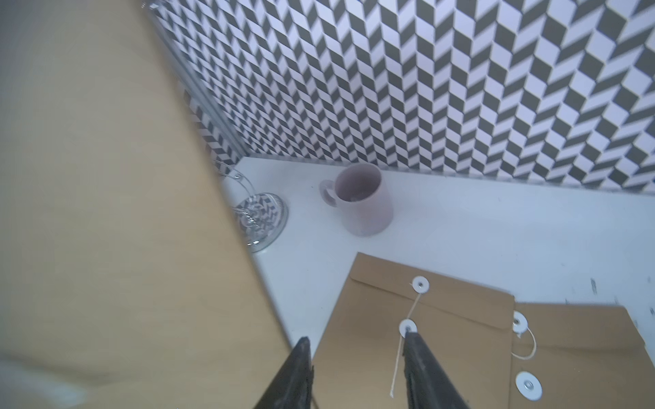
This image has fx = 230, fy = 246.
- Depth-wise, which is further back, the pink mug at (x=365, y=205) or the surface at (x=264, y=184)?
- The surface at (x=264, y=184) is the more distant one.
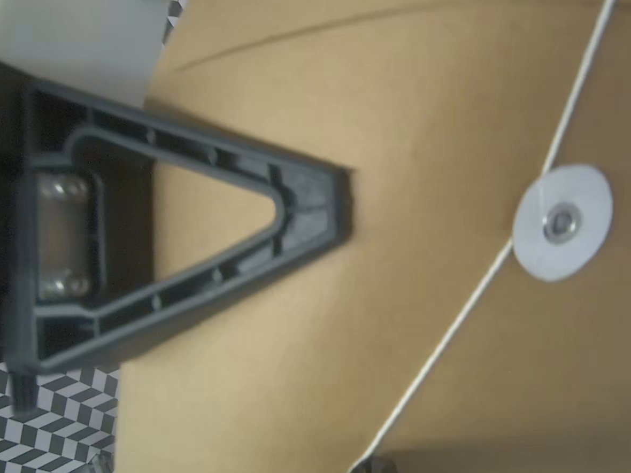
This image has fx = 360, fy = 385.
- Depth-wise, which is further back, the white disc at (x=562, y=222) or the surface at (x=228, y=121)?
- The surface at (x=228, y=121) is the more distant one.
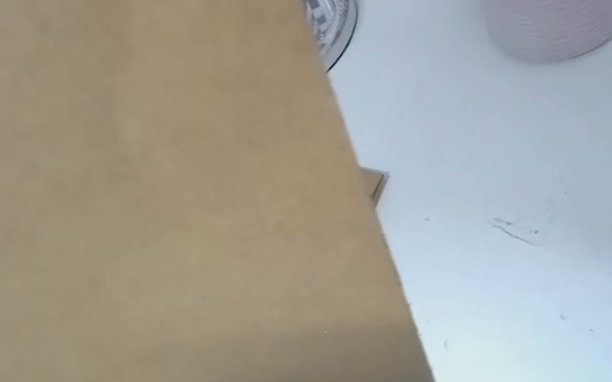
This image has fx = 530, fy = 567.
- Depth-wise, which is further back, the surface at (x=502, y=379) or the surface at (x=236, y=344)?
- The surface at (x=502, y=379) is the more distant one.
